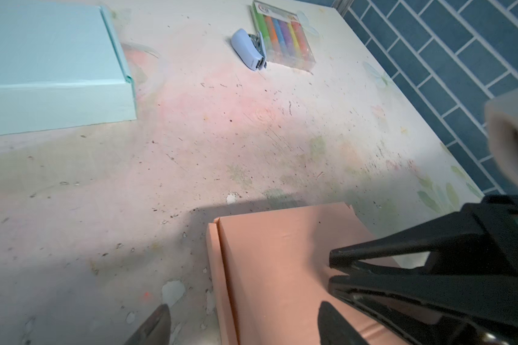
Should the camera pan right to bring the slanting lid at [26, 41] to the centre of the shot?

No.

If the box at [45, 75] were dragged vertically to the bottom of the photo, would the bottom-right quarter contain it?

No.

